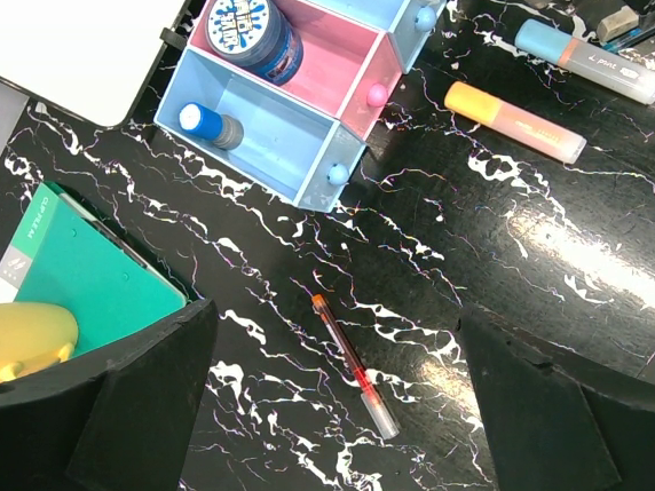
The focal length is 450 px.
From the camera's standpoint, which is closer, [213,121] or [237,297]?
[213,121]

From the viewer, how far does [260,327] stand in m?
0.439

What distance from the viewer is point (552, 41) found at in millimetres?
352

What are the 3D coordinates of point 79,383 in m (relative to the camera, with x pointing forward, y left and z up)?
(0.078, 0.043, -0.024)

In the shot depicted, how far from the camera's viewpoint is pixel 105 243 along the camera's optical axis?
0.479 m

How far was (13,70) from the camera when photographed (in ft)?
1.381

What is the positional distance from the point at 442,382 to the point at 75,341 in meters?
0.397

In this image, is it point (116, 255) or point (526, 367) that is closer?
point (526, 367)

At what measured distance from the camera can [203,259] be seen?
1.527 feet

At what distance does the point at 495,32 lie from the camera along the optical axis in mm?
384

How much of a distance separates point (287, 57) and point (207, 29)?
73mm

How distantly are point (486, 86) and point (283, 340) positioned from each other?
296 mm

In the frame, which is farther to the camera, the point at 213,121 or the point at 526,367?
the point at 213,121

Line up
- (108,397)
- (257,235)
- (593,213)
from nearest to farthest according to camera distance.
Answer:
(108,397) → (593,213) → (257,235)

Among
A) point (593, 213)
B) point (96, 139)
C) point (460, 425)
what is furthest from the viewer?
point (96, 139)

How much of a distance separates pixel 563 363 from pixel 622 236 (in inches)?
12.38

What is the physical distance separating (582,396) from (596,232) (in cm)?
32.6

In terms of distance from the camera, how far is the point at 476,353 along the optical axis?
13.1 centimetres

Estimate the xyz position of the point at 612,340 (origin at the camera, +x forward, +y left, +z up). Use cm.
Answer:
(34.0, -22.5, -7.5)

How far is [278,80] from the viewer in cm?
43.3

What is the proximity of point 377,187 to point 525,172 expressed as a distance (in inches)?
5.01

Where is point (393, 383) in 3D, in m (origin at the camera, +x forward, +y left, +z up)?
(0.393, -0.059, -0.123)

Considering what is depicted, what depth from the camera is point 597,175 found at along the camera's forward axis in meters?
0.351
